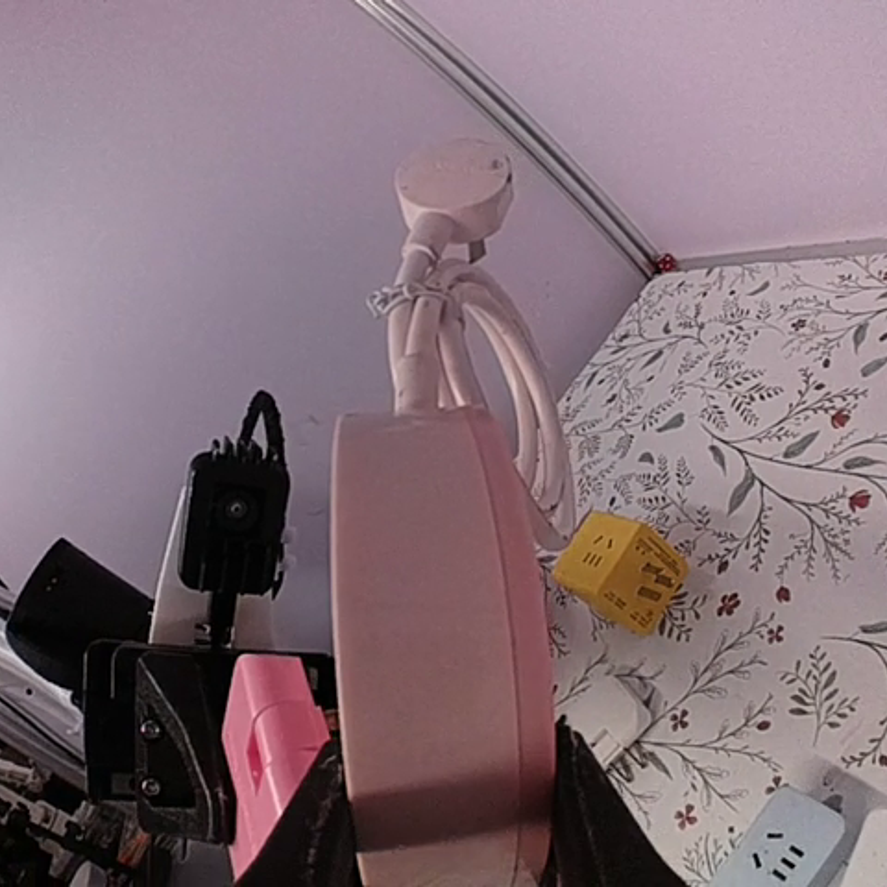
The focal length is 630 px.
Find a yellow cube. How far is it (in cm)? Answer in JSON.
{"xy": [618, 564], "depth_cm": 38.6}
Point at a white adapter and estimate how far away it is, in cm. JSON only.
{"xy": [789, 845], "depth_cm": 20.7}
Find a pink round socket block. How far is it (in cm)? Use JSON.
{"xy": [272, 729], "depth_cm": 12.6}
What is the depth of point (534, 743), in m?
0.074
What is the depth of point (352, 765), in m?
0.072
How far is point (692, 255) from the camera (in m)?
0.728
